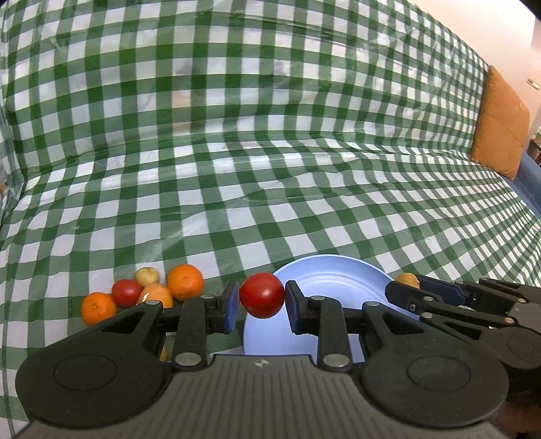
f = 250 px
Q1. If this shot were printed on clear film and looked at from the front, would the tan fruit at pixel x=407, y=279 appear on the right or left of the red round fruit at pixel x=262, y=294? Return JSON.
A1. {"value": "right"}

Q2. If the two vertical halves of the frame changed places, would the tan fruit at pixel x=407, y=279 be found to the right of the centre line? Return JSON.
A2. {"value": "no"}

